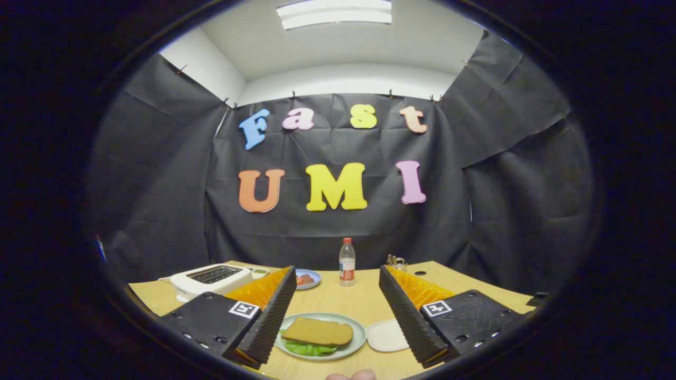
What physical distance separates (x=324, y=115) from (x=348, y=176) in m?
0.57

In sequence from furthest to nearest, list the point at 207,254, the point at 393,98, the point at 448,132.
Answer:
the point at 393,98, the point at 448,132, the point at 207,254

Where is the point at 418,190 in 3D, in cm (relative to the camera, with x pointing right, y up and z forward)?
(47.5, 2.1, 100.7)

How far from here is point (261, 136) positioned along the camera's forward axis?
107.9 centimetres

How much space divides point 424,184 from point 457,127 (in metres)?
0.58

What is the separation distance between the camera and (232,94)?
146.1 cm

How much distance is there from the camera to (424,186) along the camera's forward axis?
1011mm

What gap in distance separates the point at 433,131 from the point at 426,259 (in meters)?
1.04

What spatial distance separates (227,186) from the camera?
95.9 cm

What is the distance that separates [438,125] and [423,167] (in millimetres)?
459

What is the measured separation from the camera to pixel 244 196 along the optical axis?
3.213 feet

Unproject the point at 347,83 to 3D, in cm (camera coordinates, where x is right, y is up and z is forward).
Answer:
(5.4, 144.9, 154.6)

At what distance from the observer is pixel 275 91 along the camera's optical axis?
5.130 feet

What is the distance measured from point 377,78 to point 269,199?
193.5cm

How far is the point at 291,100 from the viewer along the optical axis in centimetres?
116.0

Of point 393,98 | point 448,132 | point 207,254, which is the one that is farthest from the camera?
point 393,98

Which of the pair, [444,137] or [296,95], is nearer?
[444,137]

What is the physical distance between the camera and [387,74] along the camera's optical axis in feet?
5.16

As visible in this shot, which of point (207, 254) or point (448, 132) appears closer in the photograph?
point (207, 254)

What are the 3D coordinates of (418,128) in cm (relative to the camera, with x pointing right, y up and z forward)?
(55.9, 55.3, 108.5)

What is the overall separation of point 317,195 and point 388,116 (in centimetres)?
85.1

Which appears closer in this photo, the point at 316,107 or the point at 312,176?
the point at 312,176

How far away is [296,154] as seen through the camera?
1065 mm
